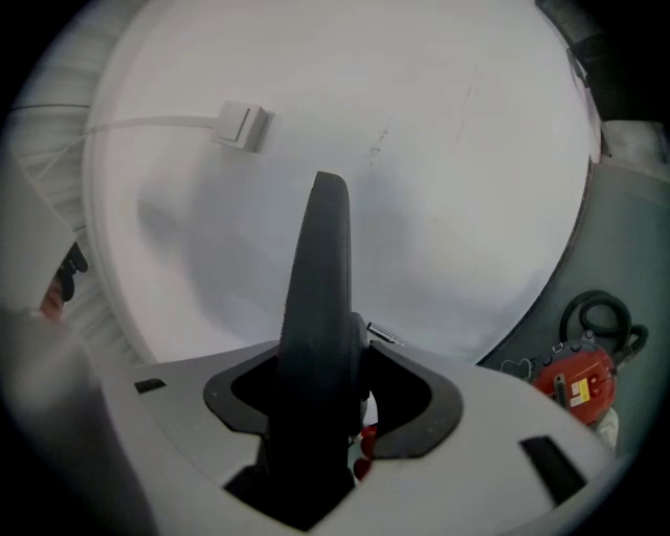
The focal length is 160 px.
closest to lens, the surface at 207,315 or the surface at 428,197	The surface at 428,197
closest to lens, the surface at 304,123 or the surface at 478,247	The surface at 304,123
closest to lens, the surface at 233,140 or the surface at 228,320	The surface at 233,140
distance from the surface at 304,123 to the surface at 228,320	62.1 cm
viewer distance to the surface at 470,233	30.3 cm
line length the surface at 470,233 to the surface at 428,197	14.4 cm
